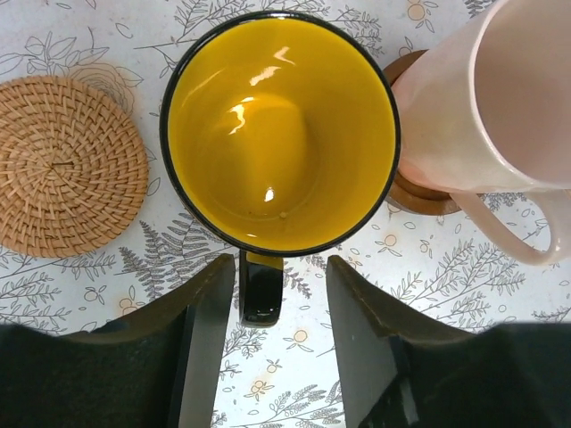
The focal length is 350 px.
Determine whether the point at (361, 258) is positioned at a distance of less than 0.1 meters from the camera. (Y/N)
N

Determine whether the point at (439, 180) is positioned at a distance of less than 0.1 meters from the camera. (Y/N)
N

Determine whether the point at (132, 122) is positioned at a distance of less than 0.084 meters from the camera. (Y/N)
N

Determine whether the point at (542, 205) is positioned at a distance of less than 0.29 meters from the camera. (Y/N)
Y

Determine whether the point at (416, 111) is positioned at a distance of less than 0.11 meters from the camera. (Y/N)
N

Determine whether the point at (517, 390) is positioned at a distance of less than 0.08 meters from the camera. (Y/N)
Y

